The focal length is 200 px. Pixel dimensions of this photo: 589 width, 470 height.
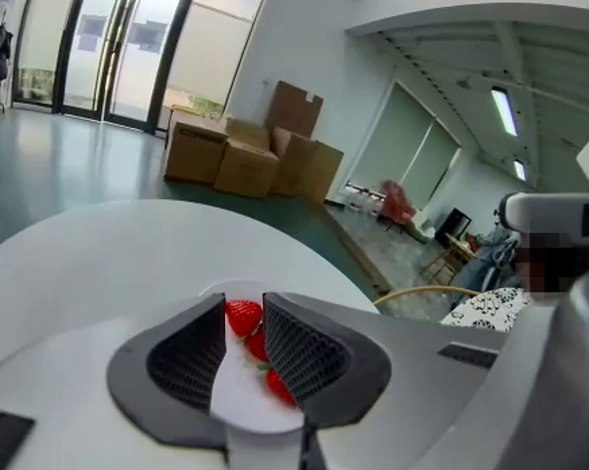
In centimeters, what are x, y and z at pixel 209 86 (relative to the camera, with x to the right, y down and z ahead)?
(-102.5, -191.1, 201.4)

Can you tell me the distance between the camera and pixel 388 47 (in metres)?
2.263

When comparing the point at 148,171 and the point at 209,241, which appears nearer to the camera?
the point at 209,241

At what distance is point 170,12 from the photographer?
1.214m

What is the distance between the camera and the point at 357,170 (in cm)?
338.6

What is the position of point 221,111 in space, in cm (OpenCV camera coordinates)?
(-92.6, -166.5, 227.3)

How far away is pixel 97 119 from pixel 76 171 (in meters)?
1.553

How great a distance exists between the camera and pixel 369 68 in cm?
236.7

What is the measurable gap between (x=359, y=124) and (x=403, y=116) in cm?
99.3

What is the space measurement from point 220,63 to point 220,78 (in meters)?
0.198

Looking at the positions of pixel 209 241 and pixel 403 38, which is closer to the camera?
pixel 209 241

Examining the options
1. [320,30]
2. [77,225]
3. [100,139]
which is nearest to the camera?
[77,225]

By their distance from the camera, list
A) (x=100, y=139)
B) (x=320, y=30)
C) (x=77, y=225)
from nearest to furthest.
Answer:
(x=77, y=225)
(x=100, y=139)
(x=320, y=30)

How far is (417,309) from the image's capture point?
2.282 m

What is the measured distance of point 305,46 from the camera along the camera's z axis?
1.913m

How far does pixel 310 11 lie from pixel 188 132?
7.469ft

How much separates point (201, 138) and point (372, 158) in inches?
115.65

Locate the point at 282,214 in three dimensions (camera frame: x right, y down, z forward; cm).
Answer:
(-11.3, -19.2, 196.0)

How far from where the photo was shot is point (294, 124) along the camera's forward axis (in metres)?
2.254

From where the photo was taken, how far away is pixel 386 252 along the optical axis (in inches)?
120.01

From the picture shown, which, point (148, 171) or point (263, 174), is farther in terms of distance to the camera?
point (263, 174)

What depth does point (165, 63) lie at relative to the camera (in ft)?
5.168

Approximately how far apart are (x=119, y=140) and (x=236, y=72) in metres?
1.697
